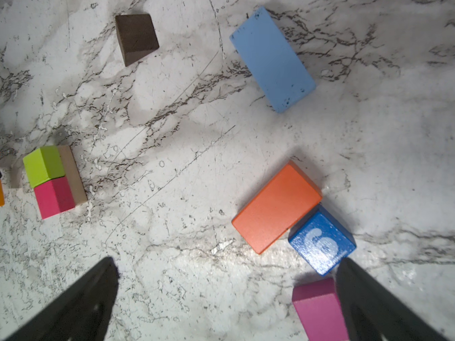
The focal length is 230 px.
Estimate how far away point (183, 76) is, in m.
0.185
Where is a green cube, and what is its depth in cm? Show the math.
Pixel: (42, 162)
Endpoints: (26, 172), (60, 158)
Span in the image = sqrt((60 - 26)^2 + (172 - 158)^2) = 37 px
Physical span ≈ 3.3 cm
Depth = focal length * physical span / span in the image = 230 * 3.3 / 37 = 20.5 cm
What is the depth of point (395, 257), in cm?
14.3
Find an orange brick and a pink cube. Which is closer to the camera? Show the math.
Orange brick: at (290, 194), depth ≈ 14.8 cm
Pink cube: at (54, 195), depth ≈ 20.8 cm
Depths: 14.8 < 20.8
Closer: orange brick
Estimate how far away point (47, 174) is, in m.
0.208
